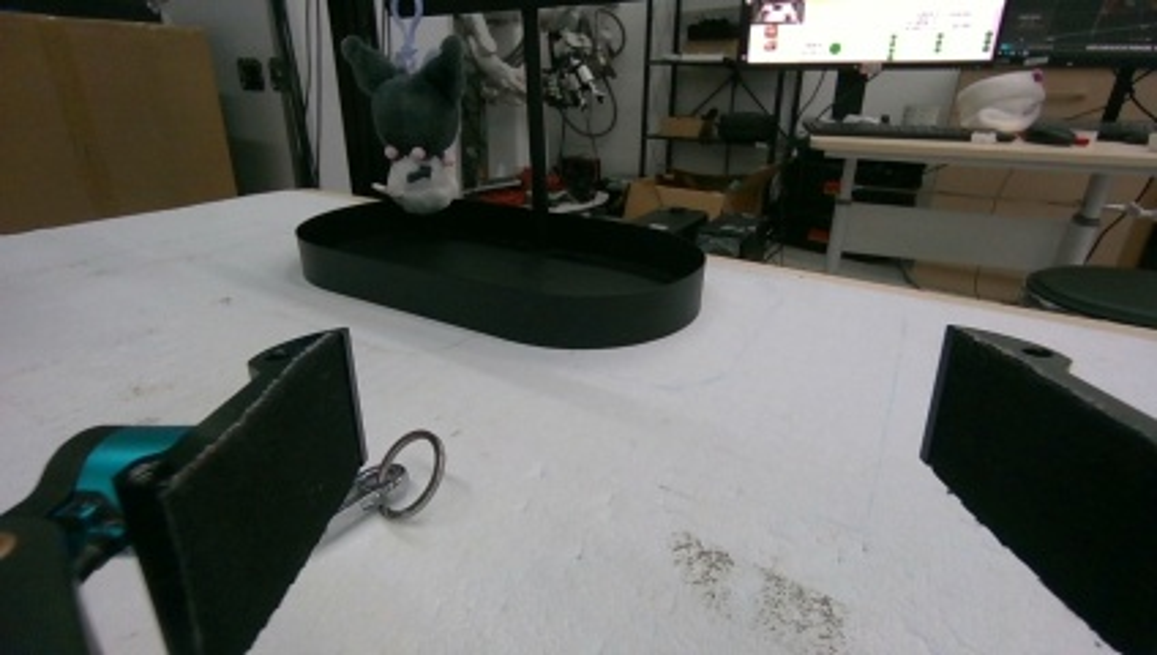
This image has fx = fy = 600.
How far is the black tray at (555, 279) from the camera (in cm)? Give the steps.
True span: about 25.4 cm
Edge pixels: (301, 246), (699, 299)
Apparent span = sqrt((699 - 301)^2 + (299 - 246)^2) = 402 px
Depth = focal length * true span / apparent span = 600 * 25.4 / 402 = 37.9 cm
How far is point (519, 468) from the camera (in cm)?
21.7
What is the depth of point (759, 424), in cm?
24.5
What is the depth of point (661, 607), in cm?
16.2
